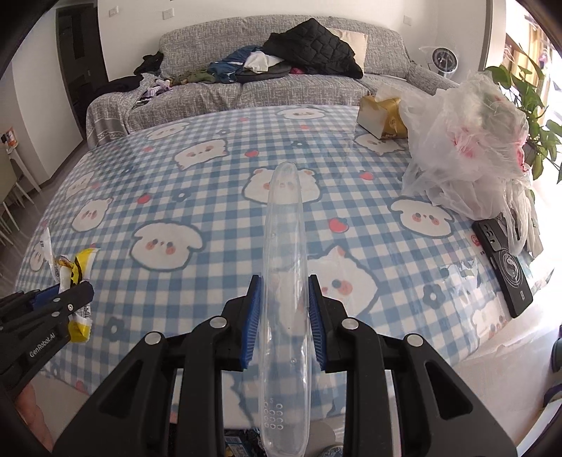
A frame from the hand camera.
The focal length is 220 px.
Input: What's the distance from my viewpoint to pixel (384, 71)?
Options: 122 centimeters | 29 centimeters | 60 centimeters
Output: 122 centimeters
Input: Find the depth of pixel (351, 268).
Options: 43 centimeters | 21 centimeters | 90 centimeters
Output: 21 centimeters
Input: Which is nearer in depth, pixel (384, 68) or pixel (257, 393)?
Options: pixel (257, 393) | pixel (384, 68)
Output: pixel (257, 393)
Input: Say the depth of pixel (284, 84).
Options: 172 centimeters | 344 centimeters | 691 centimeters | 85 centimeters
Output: 85 centimeters
